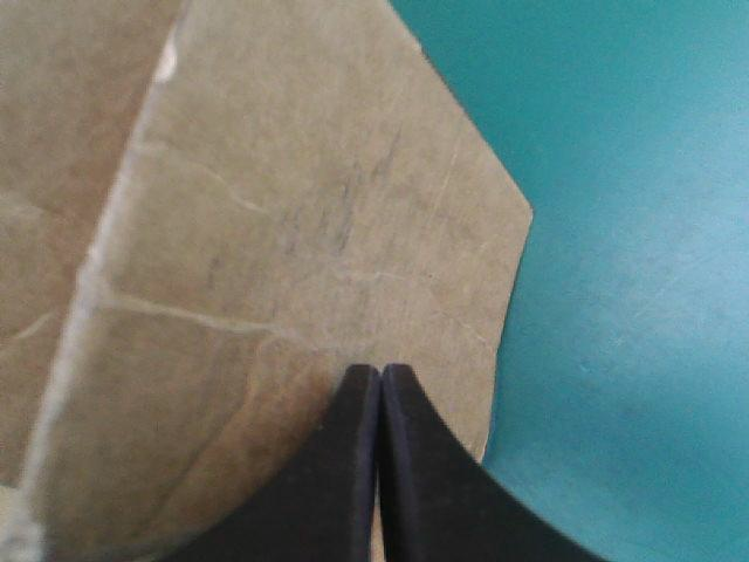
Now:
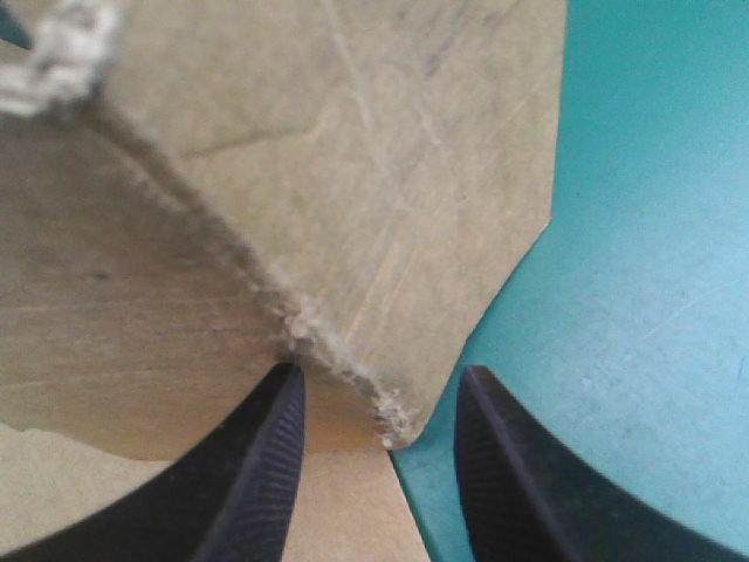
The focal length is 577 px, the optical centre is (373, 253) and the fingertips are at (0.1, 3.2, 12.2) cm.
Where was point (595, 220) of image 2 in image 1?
[574, 206]
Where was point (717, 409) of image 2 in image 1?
[711, 381]
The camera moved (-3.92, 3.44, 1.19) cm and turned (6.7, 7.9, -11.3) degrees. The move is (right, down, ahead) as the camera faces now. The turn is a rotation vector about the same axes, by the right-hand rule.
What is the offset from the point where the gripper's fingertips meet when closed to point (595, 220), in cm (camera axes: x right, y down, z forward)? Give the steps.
In image 1: (574, 206)
Lens distortion: small
Corrected for the turn = (574, 206) rotated by (-6.7, -7.9, 11.3) degrees = (487, 305)
Shift in x = 487 - 595 = -108 px
Pixels from centre = 487 - 373 = 114 px
Depth = (focal length * move right - pixels from centre * move ahead) / shift = (577 * (-3.92) - 114 * 1.19) / (-108) = (-2261.84 - 135.66) / (-108) = -2397.5 / (-108) = 22.2 cm
Right of the camera = (x - centre x) * depth / focal length = (595 - 373) * 22.2 / 577 = 8.5 cm
Down from the camera = (y - centre y) * depth / focal length = (220 - 253) * 22.2 / 577 = -1.3 cm
Offset = (right, down, depth) - fingertips = (8.5, -1.3, 22.2) - (0.1, 3.2, 12.2) = (8.4, -4.5, 10.0) cm
Is that point where the fingertips would close? no
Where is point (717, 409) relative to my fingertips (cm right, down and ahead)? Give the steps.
In image 1: (711, 381)
Lens distortion: small
Corrected for the turn = (711, 381) rotated by (-6.7, -7.9, 11.3) degrees = (586, 498)
Shift in x = 586 - 717 = -131 px
Pixels from centre = 586 - 373 = 213 px
Depth = (focal length * move right - pixels from centre * move ahead) / shift = (577 * (-3.92) - 213 * 1.19) / (-131) = (-2261.84 - 253.47) / (-131) = -2515.31 / (-131) = 19.2 cm
Right of the camera ~ 11.3 cm
Down from the camera ~ 5.1 cm
Offset = (right, down, depth) - fingertips = (11.3, 5.1, 19.2) - (0.1, 3.2, 12.2) = (11.2, 1.9, 7.0) cm
Is that point where the fingertips would close? no
